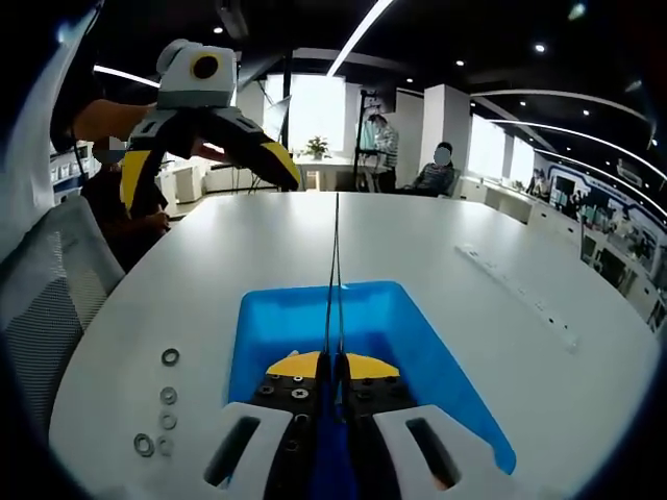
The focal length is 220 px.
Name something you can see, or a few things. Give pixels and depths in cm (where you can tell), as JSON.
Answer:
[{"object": "container", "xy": [418, 343], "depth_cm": 13.5}, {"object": "washers", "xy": [167, 396]}, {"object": "tweezers", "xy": [335, 281]}]

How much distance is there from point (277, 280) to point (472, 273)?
28.6cm

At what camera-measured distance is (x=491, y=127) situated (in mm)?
3492

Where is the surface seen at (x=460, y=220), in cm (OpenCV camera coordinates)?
(35.8, -9.9, 55.4)

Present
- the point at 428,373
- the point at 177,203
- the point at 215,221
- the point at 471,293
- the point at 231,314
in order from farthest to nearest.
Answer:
the point at 177,203
the point at 215,221
the point at 471,293
the point at 231,314
the point at 428,373

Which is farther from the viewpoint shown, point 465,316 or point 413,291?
point 413,291

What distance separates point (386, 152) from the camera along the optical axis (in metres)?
1.74

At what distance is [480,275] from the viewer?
291 mm

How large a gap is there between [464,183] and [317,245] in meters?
3.35

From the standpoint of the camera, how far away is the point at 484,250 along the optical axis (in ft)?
1.24

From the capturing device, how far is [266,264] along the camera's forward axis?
0.29m

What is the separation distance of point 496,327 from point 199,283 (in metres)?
0.35

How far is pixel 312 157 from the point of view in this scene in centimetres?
282.6

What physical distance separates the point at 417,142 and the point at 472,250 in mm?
4432

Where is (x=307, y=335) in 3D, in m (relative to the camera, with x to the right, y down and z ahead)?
(-0.022, 0.067, 0.171)

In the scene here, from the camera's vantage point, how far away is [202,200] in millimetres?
3500

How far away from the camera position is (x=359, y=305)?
172mm

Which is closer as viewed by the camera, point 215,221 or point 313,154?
point 215,221
